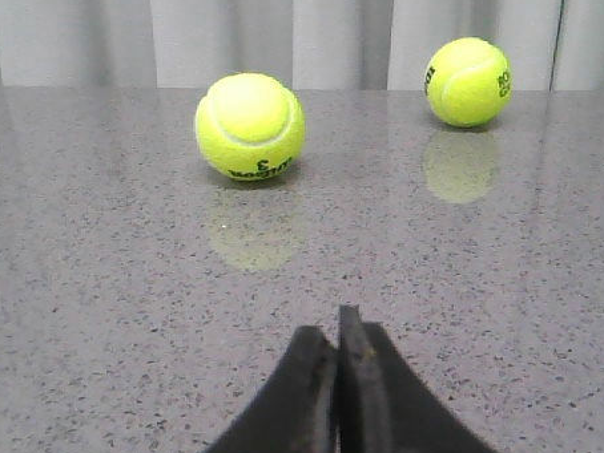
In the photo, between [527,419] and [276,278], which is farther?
[276,278]

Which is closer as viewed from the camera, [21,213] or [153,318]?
[153,318]

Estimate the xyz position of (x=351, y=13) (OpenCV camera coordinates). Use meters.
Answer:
(0.048, -0.202, 0.618)

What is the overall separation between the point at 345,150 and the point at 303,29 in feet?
0.638

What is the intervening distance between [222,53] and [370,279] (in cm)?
40.4

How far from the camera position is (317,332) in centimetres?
11.9

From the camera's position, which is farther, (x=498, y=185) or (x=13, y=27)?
(x=13, y=27)

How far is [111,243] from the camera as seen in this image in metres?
0.361

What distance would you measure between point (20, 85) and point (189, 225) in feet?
1.304

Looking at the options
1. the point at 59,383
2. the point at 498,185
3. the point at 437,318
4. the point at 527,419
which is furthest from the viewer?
the point at 498,185

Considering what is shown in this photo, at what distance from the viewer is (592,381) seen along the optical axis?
0.236m

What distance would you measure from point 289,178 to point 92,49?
34.0 centimetres

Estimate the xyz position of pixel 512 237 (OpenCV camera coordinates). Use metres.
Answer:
(0.113, 0.006, 0.344)

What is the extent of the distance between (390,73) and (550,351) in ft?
1.425

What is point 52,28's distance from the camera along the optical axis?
0.649 meters

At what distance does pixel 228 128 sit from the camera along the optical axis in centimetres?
39.6

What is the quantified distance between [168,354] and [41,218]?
0.176 metres

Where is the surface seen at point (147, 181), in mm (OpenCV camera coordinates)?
(-103, -30, 442)

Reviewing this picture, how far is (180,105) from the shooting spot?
2.045 feet

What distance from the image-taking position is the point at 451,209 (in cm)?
38.1

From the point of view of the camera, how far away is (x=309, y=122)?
55.4 cm

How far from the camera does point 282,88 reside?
16.28 inches

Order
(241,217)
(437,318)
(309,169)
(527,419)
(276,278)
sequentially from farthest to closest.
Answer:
(309,169), (241,217), (276,278), (437,318), (527,419)
